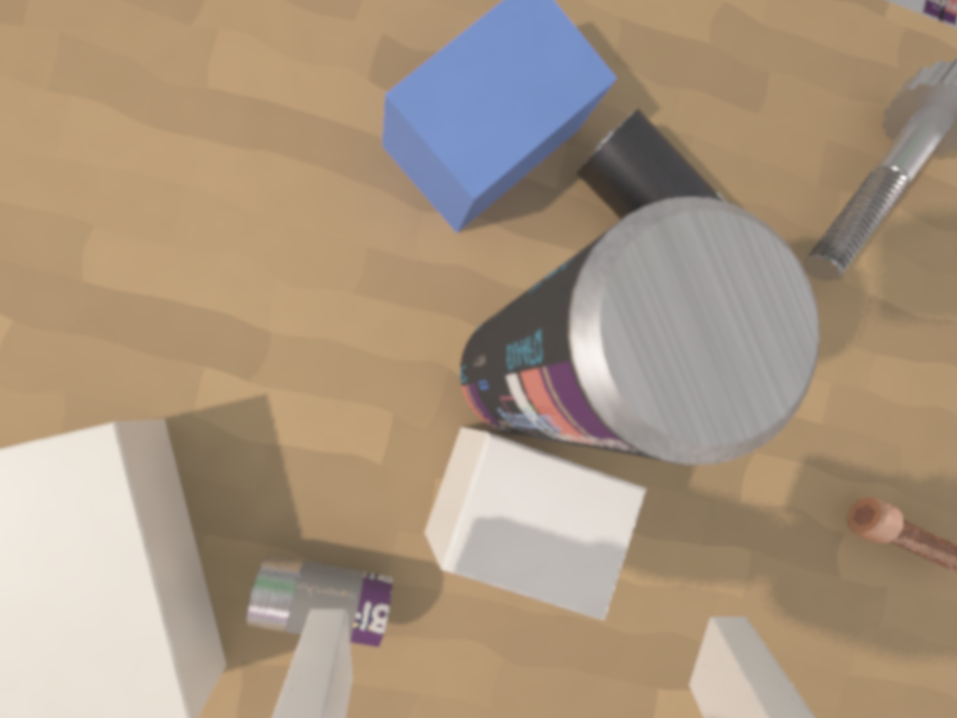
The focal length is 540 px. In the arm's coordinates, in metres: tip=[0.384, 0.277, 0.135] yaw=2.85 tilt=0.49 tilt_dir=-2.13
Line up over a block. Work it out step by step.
Block: pixel (533, 523)
Where the gripper would land: (455, 542)
Error right in the image: about 0.017 m
Error up in the image: about 0.019 m
Image right, in the arm's axes = (cos(yaw), sin(yaw)) = (cos(2.85), sin(2.85)) = (-0.958, 0.287)
Image up, in the arm's axes = (-sin(yaw), cos(yaw)) = (-0.287, -0.958)
Move = error right * image right + error up * image up = 0.017 * (-0.958, 0.287) + 0.019 * (-0.287, -0.958) = (-0.022, -0.013) m
Goal = tip + move = (0.384, 0.277) + (-0.022, -0.013) = (0.362, 0.264) m
Distance to move = sqrt((-0.022)^2 + (-0.013)^2) = 0.026 m
Already lined up (within 0.02 m)? 0.026 >= 0.02, so no
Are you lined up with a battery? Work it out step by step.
Battery: pixel (319, 587)
Where the gripper would land: (455, 542)
Error right in the image: about -0.054 m
Error up in the image: about -0.010 m
Image right, in the arm's axes = (cos(yaw), sin(yaw)) = (cos(2.85), sin(2.85)) = (-0.958, 0.287)
Image up, in the arm's axes = (-sin(yaw), cos(yaw)) = (-0.287, -0.958)
Move = error right * image right + error up * image up = -0.054 * (-0.958, 0.287) + (-0.010) * (-0.287, -0.958) = (0.055, -0.006) m
Goal = tip + move = (0.384, 0.277) + (0.055, -0.006) = (0.439, 0.271) m
Distance to move = sqrt(0.055^2 + (-0.006)^2) = 0.055 m
Lined up (within 0.02 m)? 0.055 >= 0.02, so no
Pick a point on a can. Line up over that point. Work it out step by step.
Can: pixel (654, 339)
Where the gripper would land: (455, 542)
Error right in the image: about 0.014 m
Error up in the image: about 0.070 m
Image right, in the arm's axes = (cos(yaw), sin(yaw)) = (cos(2.85), sin(2.85)) = (-0.958, 0.287)
Image up, in the arm's axes = (-sin(yaw), cos(yaw)) = (-0.287, -0.958)
Move = error right * image right + error up * image up = 0.014 * (-0.958, 0.287) + 0.070 * (-0.287, -0.958) = (-0.034, -0.063) m
Goal = tip + move = (0.384, 0.277) + (-0.034, -0.063) = (0.350, 0.214) m
Distance to move = sqrt((-0.034)^2 + (-0.063)^2) = 0.072 m
Already lined up (within 0.02 m)? 0.072 >= 0.02, so no
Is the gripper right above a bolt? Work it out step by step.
Bolt: pixel (893, 528)
Where the gripper would land: (455, 542)
Error right in the image: about 0.193 m
Error up in the image: about 0.009 m
Image right, in the arm's axes = (cos(yaw), sin(yaw)) = (cos(2.85), sin(2.85)) = (-0.958, 0.287)
Image up, in the arm's axes = (-sin(yaw), cos(yaw)) = (-0.287, -0.958)
Move = error right * image right + error up * image up = 0.193 * (-0.958, 0.287) + 0.009 * (-0.287, -0.958) = (-0.187, 0.047) m
Goal = tip + move = (0.384, 0.277) + (-0.187, 0.047) = (0.197, 0.324) m
Distance to move = sqrt((-0.187)^2 + 0.047^2) = 0.193 m
Lined up (within 0.02 m)? 0.193 >= 0.02, so no
